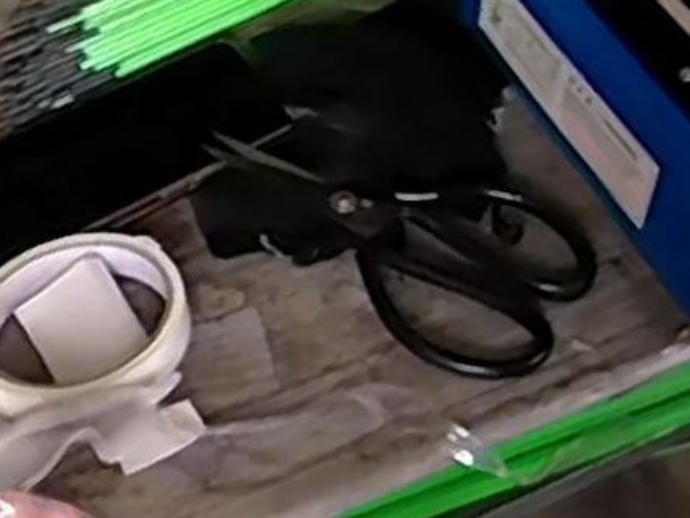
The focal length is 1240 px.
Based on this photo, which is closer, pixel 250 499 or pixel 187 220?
pixel 250 499

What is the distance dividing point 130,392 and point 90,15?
0.217 meters

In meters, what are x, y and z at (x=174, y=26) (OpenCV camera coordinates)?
(-0.084, -0.115, 0.609)

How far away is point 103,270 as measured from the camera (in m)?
0.519

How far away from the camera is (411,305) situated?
20.66 inches

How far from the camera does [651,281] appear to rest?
0.517 metres

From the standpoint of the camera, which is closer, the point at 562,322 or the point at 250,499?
the point at 250,499

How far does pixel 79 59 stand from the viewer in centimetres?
58.7

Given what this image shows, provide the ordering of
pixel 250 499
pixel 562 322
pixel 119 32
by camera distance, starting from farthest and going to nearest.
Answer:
pixel 119 32 → pixel 562 322 → pixel 250 499

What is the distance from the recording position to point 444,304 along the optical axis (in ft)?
1.696

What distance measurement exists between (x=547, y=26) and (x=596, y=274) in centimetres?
11.7

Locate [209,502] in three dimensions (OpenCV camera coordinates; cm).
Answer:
(-5.0, 9.0, 46.2)

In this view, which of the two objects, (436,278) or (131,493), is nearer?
(131,493)

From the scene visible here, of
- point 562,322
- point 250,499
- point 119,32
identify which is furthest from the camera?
point 119,32

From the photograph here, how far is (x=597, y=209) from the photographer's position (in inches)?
21.50

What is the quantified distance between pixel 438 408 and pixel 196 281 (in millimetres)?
121

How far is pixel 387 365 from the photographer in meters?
0.497

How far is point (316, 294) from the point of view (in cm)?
52.4

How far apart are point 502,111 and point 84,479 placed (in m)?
0.254

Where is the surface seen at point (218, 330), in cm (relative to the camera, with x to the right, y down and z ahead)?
(-5.2, 3.0, 51.6)

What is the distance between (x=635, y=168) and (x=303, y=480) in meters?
0.192

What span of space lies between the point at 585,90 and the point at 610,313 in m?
0.102

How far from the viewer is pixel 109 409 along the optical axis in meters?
0.468
